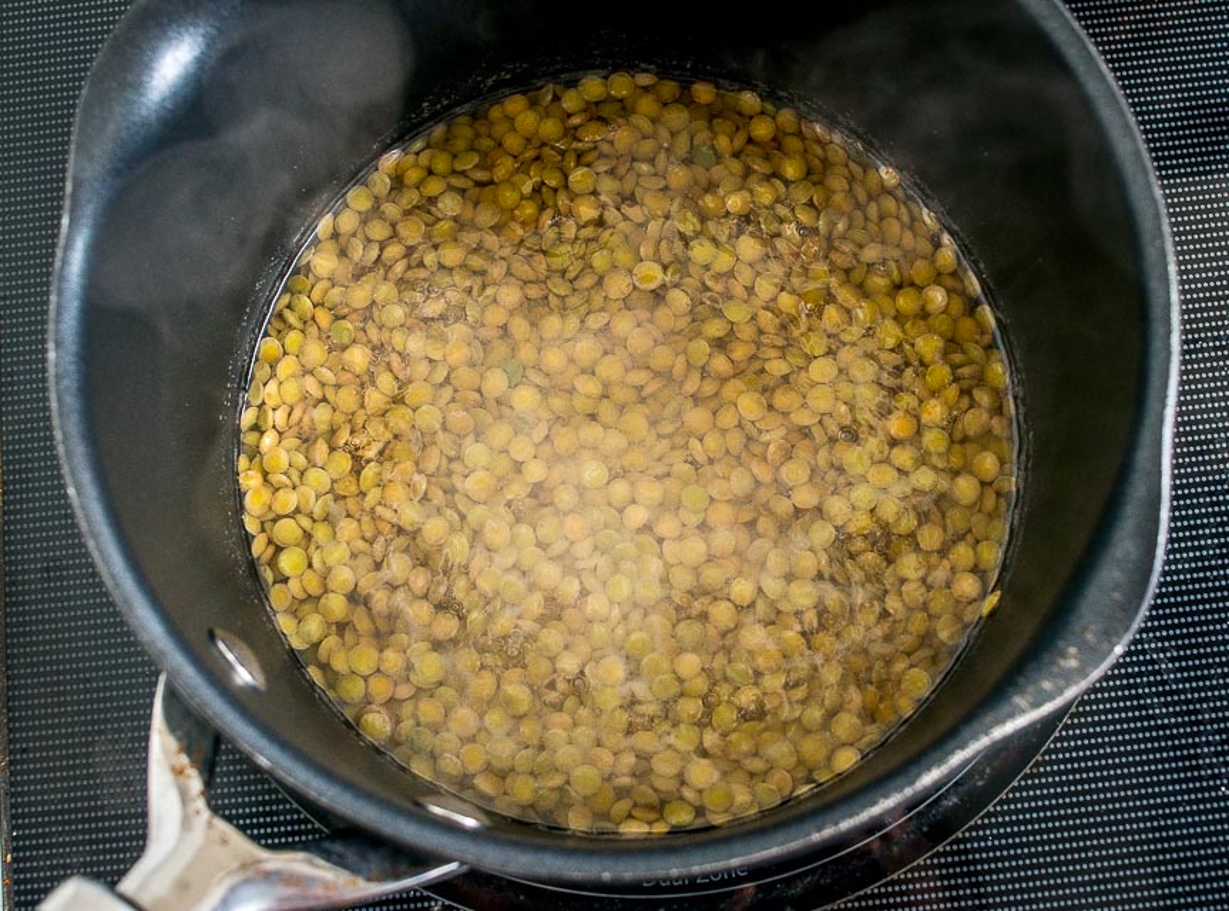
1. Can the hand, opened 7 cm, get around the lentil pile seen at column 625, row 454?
no
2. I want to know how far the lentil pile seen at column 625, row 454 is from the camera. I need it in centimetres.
32.4 cm
